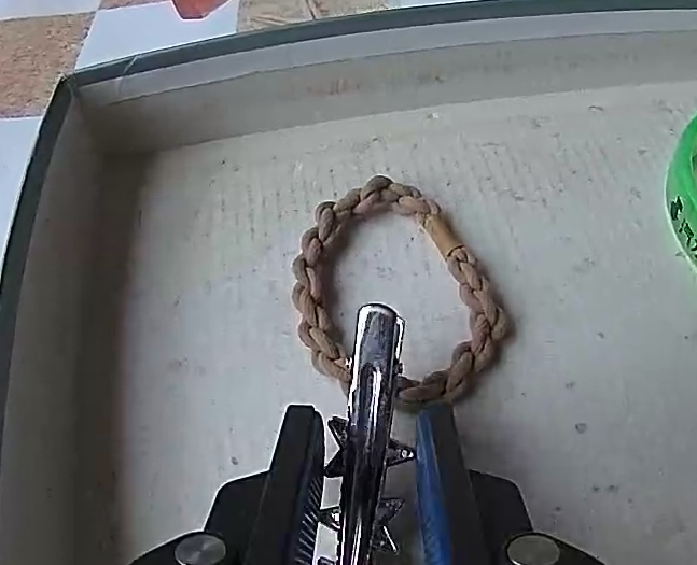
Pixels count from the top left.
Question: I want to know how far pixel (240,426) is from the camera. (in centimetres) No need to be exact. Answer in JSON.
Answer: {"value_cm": 14}

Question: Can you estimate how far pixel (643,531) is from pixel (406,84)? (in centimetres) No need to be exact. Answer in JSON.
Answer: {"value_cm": 14}

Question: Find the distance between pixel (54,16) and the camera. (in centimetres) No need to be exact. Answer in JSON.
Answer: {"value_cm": 25}

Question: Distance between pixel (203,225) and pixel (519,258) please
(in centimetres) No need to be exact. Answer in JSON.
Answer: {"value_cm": 8}

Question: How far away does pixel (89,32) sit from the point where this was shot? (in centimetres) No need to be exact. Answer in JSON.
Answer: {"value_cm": 24}

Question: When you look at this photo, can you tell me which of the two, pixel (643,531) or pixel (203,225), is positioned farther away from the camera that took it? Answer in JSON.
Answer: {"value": "pixel (203,225)"}

